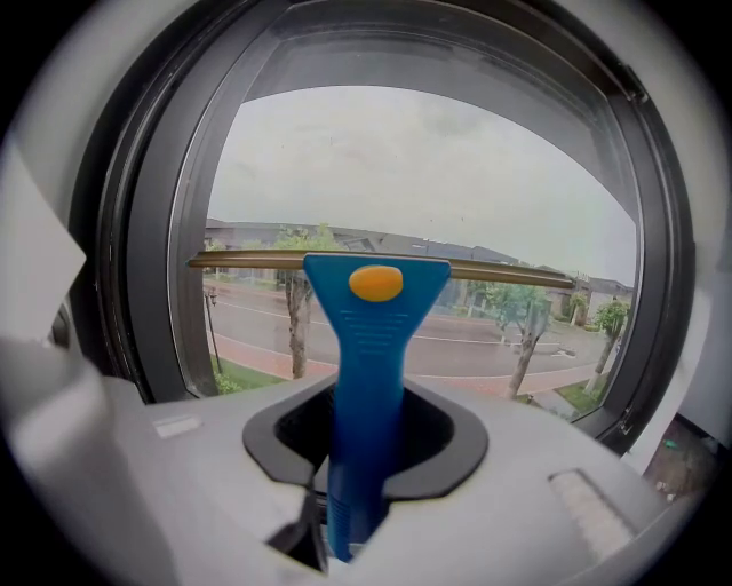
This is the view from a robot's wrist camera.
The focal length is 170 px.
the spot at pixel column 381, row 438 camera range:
6.6 cm
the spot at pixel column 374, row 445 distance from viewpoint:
6.5 cm
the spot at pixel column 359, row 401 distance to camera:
7.0 cm
